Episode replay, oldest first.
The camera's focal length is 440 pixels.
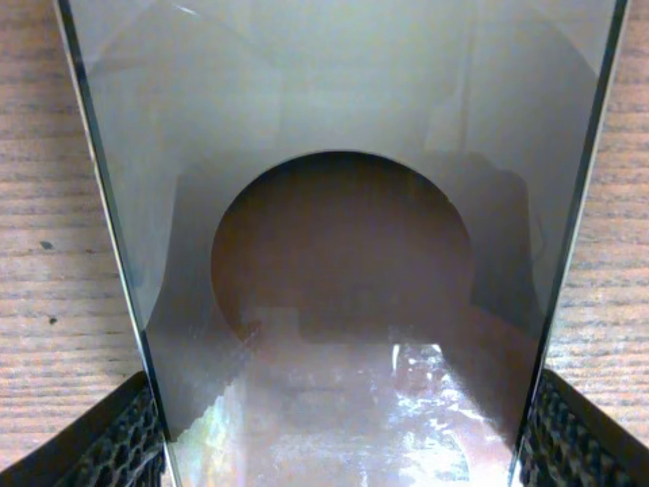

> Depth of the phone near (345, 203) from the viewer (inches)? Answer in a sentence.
The phone near (345, 203) sits about 3.1 inches away.
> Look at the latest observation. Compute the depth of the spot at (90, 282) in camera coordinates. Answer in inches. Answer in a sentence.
I'd estimate 3.5 inches.
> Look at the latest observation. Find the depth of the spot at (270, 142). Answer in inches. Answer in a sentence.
I'd say 2.9 inches.
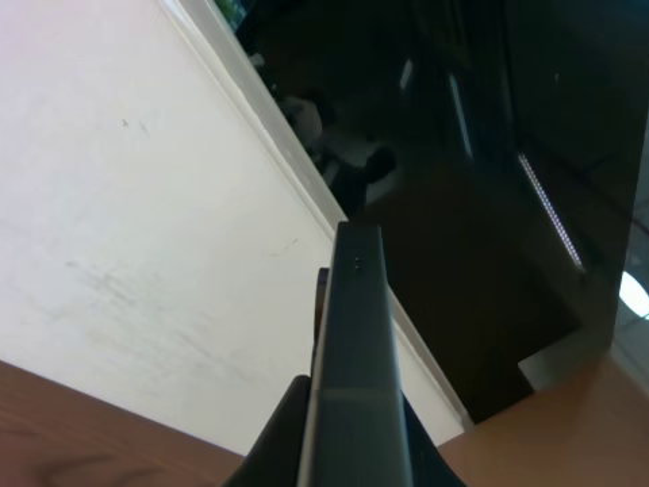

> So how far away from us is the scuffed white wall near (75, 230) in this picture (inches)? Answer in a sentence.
It's 15.6 inches away.
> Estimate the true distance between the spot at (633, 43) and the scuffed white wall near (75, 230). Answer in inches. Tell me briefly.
roughly 26.1 inches
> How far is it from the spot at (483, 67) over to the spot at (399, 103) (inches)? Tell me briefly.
Roughly 4.2 inches in a straight line.
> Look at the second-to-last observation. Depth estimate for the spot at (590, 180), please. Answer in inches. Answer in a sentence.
I'd estimate 3.0 inches.
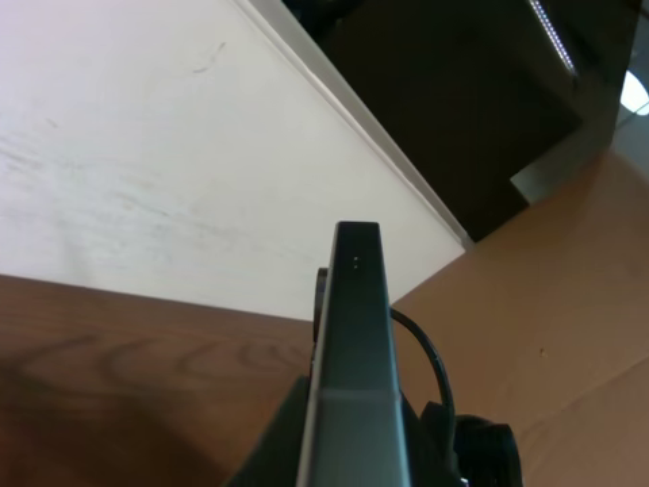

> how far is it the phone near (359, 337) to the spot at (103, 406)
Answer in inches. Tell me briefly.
~18.1 inches
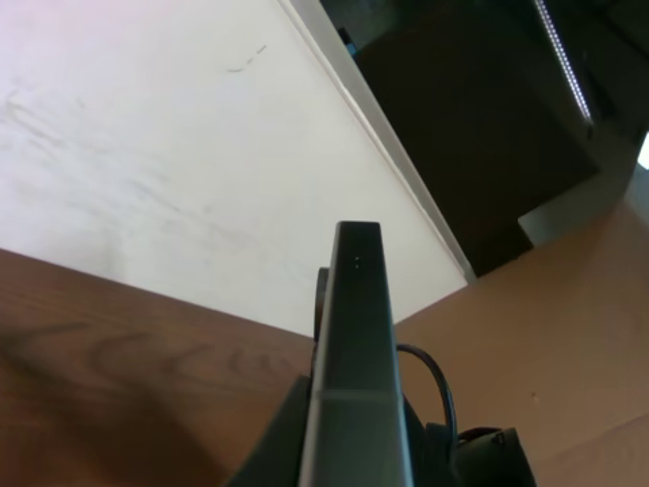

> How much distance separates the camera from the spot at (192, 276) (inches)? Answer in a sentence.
That's 24.2 inches.
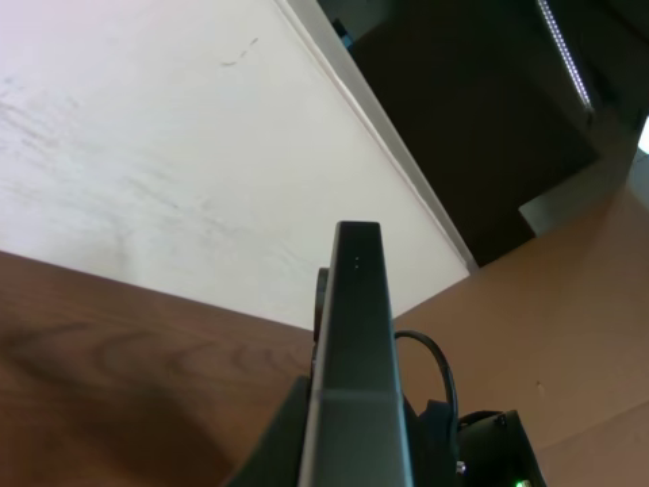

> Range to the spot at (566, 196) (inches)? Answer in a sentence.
It's 39.3 inches away.
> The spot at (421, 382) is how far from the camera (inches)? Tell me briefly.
Looks like 40.8 inches.
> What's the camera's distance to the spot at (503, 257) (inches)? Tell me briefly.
Roughly 42.3 inches.
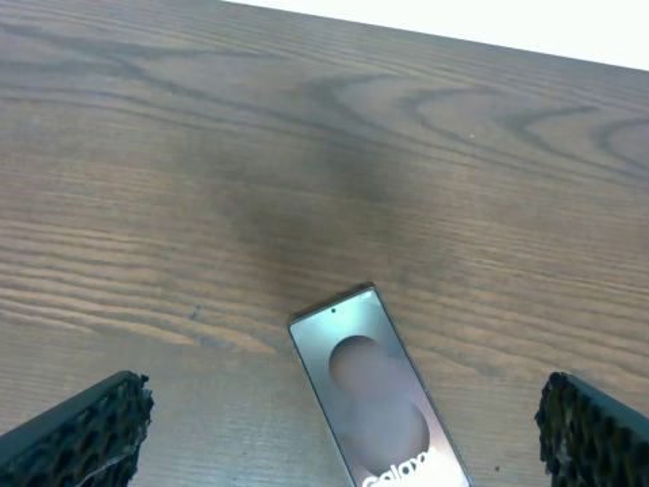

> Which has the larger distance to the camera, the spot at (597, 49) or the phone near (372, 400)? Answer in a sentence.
That's the spot at (597, 49).
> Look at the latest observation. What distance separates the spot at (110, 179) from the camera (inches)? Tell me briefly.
15.2 inches from the camera.
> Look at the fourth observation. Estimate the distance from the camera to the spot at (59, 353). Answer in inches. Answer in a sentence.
It's roughly 17.4 inches from the lens.
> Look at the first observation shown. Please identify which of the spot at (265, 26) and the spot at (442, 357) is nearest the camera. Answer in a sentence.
The spot at (265, 26) is the nearer one.
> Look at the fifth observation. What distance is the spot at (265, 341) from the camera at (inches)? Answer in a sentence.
I'd estimate 31.5 inches.
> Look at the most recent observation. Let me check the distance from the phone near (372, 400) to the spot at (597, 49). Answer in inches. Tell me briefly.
17.4 inches or so.
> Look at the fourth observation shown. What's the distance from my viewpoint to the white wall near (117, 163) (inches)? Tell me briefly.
About 16.1 inches from the camera.
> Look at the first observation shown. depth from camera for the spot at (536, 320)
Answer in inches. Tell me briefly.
3.4 inches or so.
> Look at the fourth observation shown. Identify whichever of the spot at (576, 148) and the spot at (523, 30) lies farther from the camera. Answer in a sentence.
The spot at (576, 148) is the farther one.
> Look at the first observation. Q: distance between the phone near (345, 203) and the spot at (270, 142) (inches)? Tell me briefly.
Approximately 0.7 inches.
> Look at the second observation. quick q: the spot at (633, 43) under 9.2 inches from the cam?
no
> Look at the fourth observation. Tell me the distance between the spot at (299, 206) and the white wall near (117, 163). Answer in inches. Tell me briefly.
~8.8 inches
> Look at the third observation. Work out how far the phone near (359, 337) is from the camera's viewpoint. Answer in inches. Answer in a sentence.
I'd estimate 3.2 inches.
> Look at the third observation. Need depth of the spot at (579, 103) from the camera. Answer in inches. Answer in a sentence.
It's 32.8 inches away.
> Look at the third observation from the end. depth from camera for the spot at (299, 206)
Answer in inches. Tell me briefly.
Somewhere near 22.3 inches.
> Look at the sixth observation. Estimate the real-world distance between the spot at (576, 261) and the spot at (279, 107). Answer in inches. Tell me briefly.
12.3 inches
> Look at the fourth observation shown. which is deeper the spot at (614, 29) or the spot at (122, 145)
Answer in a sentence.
The spot at (614, 29) is further.
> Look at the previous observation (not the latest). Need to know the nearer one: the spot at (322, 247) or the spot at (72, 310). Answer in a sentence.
That would be the spot at (72, 310).
